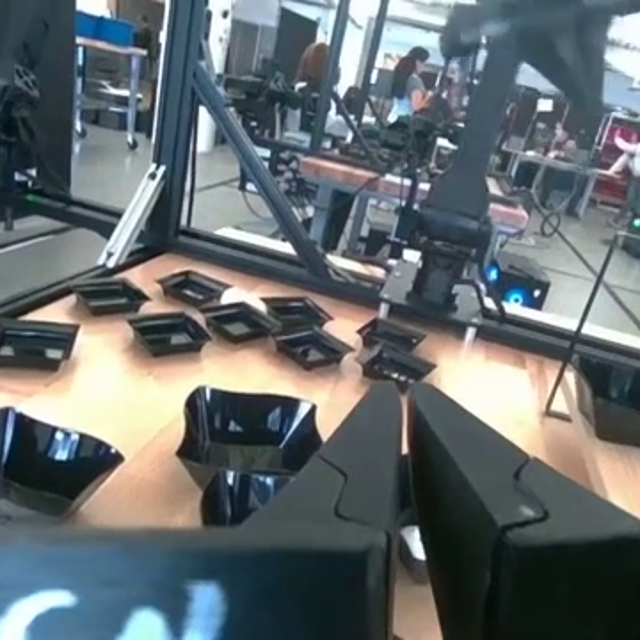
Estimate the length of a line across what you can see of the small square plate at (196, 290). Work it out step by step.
Actual size ≈ 6.2 cm
Edges: (166, 277), (217, 298)
Size in the image = √((217 − 166)² + (298 − 277)²) = 55 px
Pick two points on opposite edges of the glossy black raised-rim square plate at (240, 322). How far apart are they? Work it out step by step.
Actual size ≈ 6.6 cm
Edges: (207, 327), (270, 318)
Size in the image = √((270 − 207)² + (327 − 318)²) = 64 px
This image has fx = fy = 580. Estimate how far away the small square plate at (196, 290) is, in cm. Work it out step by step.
Distance = focal length × actual size / size in the image = 580 × 6.2 / 55 = 65.4 cm
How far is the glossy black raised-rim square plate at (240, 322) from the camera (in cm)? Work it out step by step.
Distance = focal length × actual size / size in the image = 580 × 6.6 / 64 = 59.8 cm
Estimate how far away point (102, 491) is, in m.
0.333
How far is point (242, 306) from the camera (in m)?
0.595
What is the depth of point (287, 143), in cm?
199.1
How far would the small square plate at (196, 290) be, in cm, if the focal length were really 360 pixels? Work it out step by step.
Distance = focal length × actual size / size in the image = 360 × 6.2 / 55 = 40.6 cm
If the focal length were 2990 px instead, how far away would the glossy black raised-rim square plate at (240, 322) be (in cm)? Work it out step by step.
Distance = focal length × actual size / size in the image = 2990 × 6.6 / 64 = 308.3 cm
